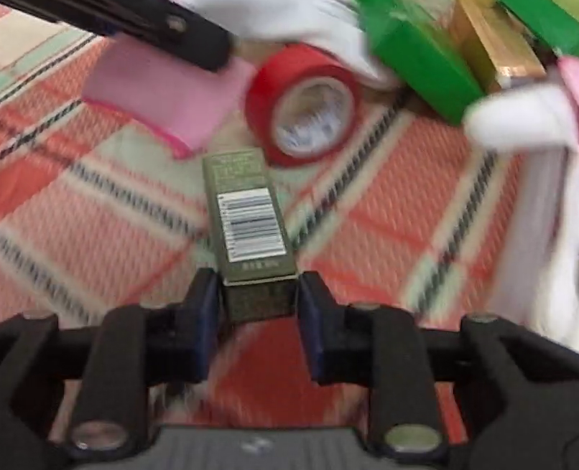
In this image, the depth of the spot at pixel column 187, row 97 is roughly one hundred seventy-nine millimetres.
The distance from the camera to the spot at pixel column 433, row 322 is one hundred sixty-eight millimetres.
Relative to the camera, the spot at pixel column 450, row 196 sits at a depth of two hundred four millimetres.
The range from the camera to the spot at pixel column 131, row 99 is one hundred seventy-three millimetres.
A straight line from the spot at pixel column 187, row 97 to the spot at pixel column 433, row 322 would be one hundred thirteen millimetres long.
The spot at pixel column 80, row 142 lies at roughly two hundred forty-two millimetres from the camera.
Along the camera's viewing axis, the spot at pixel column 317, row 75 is one hundred ninety-three millimetres out.
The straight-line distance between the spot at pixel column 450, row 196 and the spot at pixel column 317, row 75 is seventy millimetres.
